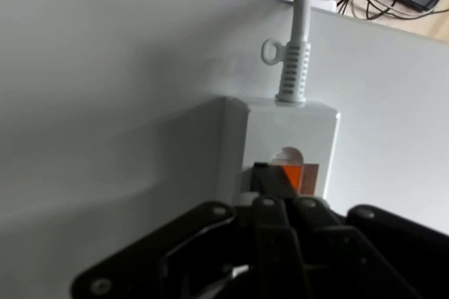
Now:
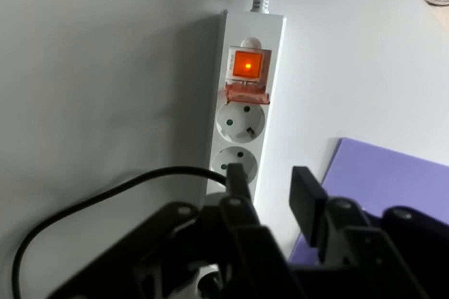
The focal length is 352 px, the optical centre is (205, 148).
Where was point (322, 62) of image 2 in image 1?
[371, 150]
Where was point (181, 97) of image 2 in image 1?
hidden
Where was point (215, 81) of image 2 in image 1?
hidden
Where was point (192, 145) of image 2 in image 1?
hidden
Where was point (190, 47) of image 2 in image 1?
[183, 148]
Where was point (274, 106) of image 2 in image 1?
hidden
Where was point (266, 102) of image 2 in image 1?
hidden
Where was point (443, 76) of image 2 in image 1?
out of view
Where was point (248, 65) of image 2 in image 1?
hidden
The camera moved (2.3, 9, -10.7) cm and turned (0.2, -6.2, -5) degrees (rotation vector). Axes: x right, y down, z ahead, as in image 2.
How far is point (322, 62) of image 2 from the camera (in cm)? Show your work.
Match in image 1: (371, 150)
Lens distortion: small
With the camera's turn undone = (371, 150) rotated by (-0.2, 6.2, 5) degrees = (419, 168)
Parallax in y = 168 - 62 = 106 px
Pixels from centre = 168 - 148 = 20 px
Depth = (focal length * move down - pixels from centre * move ahead) / parallax = (352 * 9 - 20 * (-10.7)) / 106 = (3168 - (-214)) / 106 = 3382 / 106 = 31.9 cm
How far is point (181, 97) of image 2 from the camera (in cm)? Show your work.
Match in image 1: hidden, so can't triangulate
Depth by eye: about 32.5 cm
